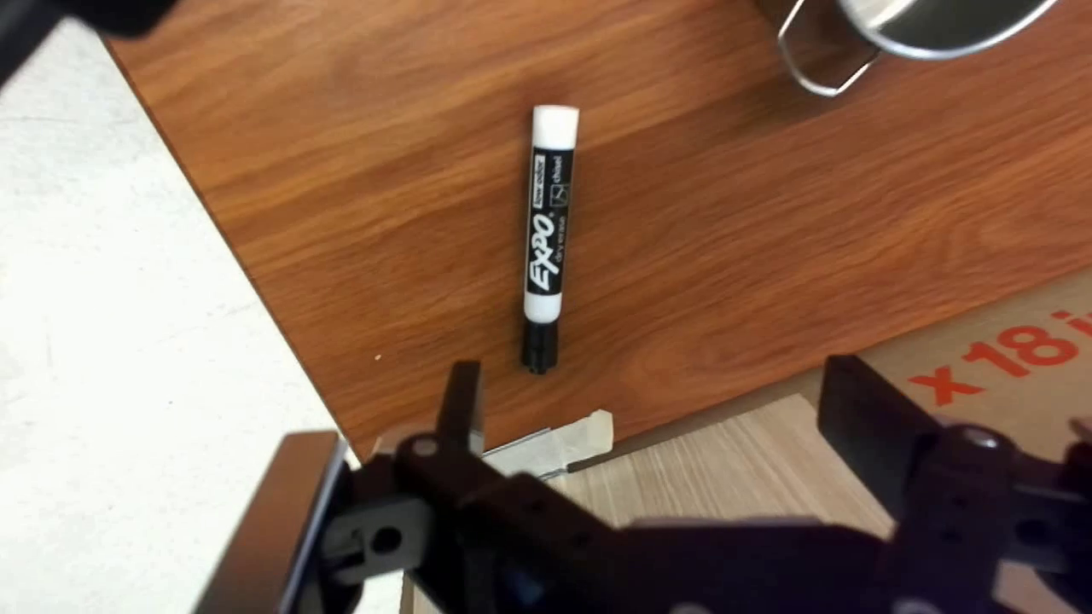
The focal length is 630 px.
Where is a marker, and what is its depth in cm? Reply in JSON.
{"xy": [555, 120], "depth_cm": 24.7}
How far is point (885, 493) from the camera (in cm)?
12.5
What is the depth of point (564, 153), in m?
0.25
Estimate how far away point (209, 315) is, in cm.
100.4
